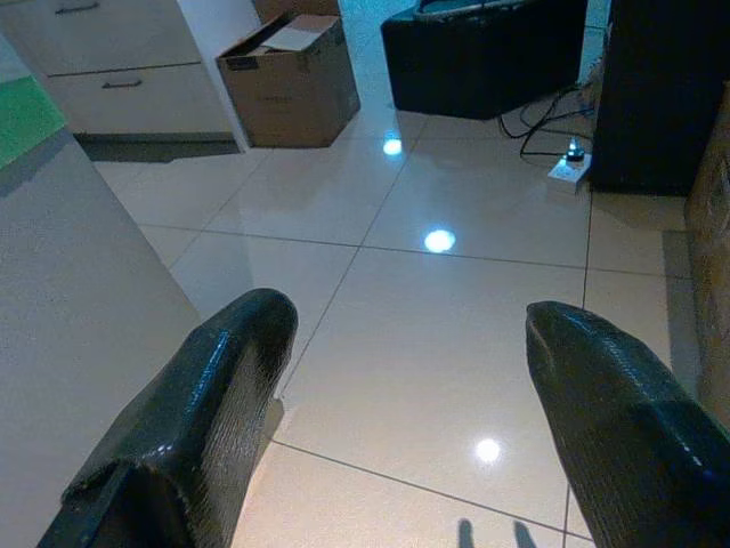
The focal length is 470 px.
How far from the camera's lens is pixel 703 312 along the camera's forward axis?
812 mm

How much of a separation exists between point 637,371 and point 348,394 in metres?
0.851

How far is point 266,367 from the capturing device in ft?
0.285

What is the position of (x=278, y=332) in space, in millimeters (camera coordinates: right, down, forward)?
(-18, 12, 93)

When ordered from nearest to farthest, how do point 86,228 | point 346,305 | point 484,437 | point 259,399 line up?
1. point 259,399
2. point 86,228
3. point 484,437
4. point 346,305

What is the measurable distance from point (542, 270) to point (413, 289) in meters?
0.280

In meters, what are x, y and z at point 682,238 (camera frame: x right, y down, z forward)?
(0.665, -0.077, 0.971)

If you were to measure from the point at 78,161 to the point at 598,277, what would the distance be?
91.9cm

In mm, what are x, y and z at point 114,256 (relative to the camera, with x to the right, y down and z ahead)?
(-313, -22, 566)

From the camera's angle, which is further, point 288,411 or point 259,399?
point 288,411

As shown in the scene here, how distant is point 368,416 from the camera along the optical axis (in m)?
0.852

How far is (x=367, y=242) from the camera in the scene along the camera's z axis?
3.823 ft

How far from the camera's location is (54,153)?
488 mm

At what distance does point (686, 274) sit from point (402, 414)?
2.064ft

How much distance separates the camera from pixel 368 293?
41.32 inches

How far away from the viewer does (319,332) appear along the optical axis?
100.1cm

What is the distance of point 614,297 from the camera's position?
2.988 feet

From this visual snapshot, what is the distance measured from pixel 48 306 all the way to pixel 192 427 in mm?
545

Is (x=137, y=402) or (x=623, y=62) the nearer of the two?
(x=137, y=402)

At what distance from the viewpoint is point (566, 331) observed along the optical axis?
85 millimetres

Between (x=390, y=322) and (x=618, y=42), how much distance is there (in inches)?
27.11

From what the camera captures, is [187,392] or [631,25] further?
[631,25]

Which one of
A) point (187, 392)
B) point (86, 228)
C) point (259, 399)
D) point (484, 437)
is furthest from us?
point (484, 437)
